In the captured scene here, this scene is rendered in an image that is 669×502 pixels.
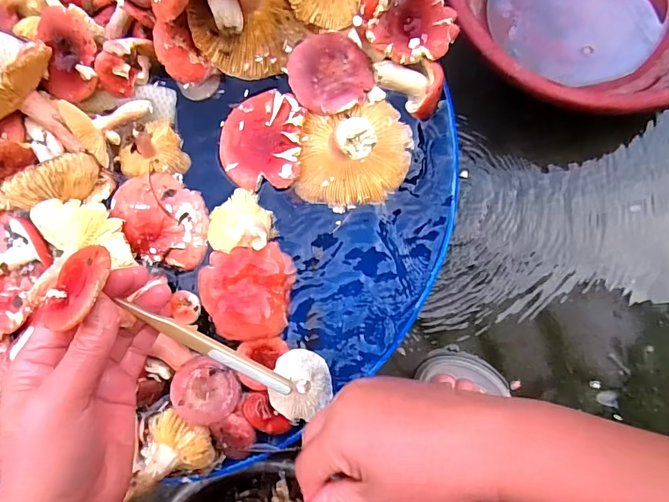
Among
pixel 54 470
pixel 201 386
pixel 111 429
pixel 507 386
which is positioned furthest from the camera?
pixel 507 386

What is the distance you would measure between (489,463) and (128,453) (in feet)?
0.704

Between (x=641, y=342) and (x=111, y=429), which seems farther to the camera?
(x=641, y=342)

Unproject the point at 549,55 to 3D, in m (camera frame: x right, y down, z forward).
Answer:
(0.273, -0.250, 0.578)

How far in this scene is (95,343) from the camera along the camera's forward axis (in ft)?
0.789

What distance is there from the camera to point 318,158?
384 millimetres

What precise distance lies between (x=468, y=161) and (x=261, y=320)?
363mm

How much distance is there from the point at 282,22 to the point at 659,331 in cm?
55.6

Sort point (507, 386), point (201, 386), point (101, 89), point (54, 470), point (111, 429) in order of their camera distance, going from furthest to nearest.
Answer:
1. point (507, 386)
2. point (101, 89)
3. point (201, 386)
4. point (111, 429)
5. point (54, 470)

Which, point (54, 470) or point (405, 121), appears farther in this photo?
point (405, 121)

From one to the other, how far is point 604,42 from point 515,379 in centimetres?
43.0

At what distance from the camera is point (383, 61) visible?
0.382 m

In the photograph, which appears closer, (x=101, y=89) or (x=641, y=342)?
(x=101, y=89)

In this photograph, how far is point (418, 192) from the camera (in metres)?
0.381

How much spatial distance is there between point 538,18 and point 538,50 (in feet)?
0.148

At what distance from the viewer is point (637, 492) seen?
0.726 ft

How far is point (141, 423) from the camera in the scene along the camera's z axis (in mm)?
377

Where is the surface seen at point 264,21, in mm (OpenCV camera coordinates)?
(-64, -209, 392)

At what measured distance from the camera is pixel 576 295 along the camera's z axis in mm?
559

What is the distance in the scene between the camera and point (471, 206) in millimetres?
577

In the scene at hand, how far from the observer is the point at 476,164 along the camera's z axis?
1.908ft

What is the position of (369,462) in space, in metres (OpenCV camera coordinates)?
(0.019, 0.117, 0.243)

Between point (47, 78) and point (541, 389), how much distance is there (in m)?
0.642
